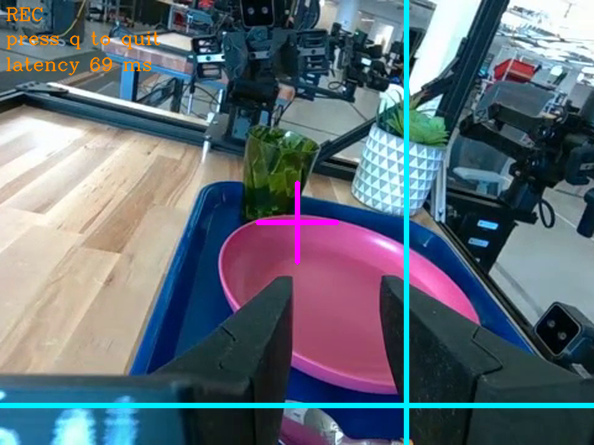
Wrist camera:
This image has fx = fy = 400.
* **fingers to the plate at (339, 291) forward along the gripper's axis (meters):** 0.276
